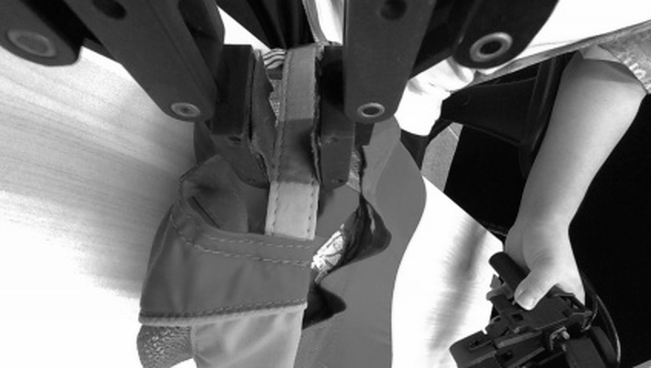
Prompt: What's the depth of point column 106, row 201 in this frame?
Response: approx. 137 millimetres

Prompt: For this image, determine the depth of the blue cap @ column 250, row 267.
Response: approx. 94 millimetres

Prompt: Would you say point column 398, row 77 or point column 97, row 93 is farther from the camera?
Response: point column 97, row 93

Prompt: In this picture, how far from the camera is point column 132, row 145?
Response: approx. 142 millimetres

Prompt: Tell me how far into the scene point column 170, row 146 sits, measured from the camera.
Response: approx. 154 millimetres

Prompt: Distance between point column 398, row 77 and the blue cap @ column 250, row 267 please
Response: approx. 64 millimetres

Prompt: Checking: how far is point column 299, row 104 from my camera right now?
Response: approx. 113 millimetres

